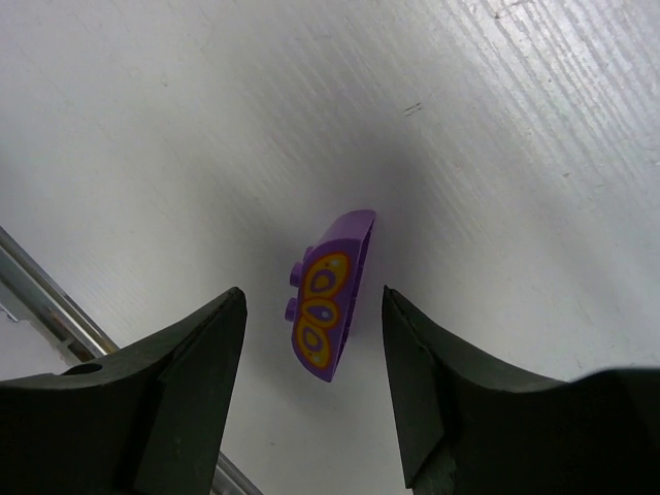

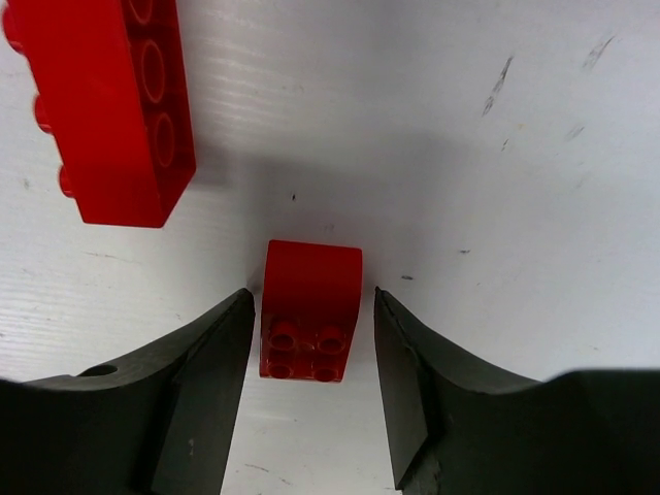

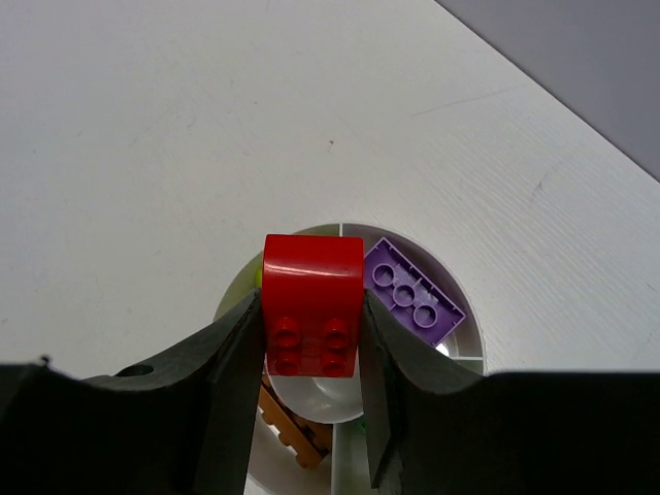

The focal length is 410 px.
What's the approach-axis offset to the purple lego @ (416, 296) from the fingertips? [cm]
4.1 cm
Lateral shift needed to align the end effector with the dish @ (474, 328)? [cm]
right: 8.0 cm
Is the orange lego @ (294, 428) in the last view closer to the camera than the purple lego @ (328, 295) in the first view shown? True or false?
false
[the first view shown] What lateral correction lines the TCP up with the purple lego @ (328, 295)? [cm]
right: 0.6 cm
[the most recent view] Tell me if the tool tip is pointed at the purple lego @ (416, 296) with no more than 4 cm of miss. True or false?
false
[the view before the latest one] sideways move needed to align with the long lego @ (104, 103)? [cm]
left: 3.8 cm
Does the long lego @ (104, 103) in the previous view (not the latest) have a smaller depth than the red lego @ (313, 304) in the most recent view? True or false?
true
